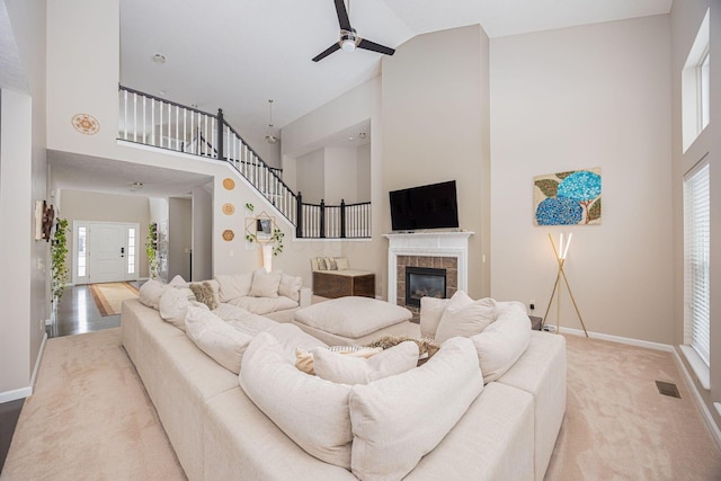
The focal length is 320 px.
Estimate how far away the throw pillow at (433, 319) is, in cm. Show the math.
Edge pixels: (432, 297), (432, 338)
True span ≈ 34.4 cm
Apparent span = 338 − 297 = 41 px
Distance from the camera = focal length × true span / apparent span = 320 × 34.4 / 41 = 268.5 cm
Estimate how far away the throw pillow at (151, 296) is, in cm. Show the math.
Edge pixels: (158, 280), (148, 306)
True span ≈ 29.3 cm
Apparent span = √((158 − 148)² + (306 − 280)²) = 28 px
Distance from the camera = focal length × true span / apparent span = 320 × 29.3 / 28 = 334.9 cm
